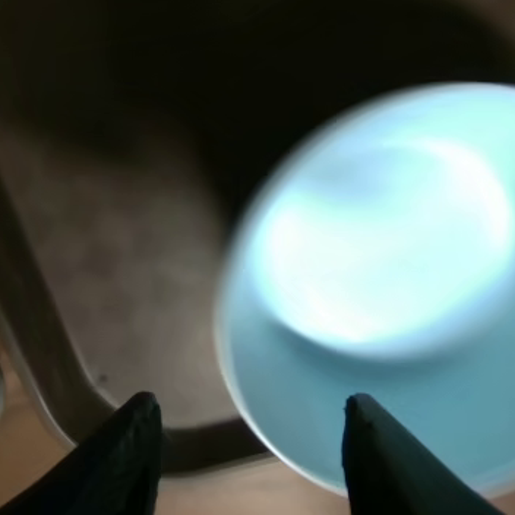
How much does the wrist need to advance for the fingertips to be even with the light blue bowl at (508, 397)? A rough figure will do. 41mm.
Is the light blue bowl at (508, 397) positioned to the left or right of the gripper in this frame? Right.
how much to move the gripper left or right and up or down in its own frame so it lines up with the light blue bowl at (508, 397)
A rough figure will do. Right 82mm / down 32mm.
